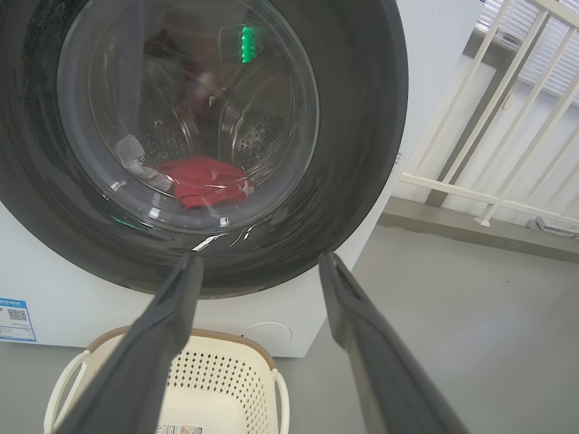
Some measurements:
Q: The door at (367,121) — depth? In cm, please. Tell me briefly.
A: About 35.5 cm.
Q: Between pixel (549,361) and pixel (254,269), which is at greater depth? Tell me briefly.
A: Pixel (549,361) lies farther out.
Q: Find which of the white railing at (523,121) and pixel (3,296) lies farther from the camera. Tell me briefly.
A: I think the white railing at (523,121).
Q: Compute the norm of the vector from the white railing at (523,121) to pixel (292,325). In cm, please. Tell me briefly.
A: Estimated: 151.3 cm.
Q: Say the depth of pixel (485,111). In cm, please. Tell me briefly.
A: 135.8 cm from the camera.
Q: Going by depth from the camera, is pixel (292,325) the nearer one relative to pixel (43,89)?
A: no
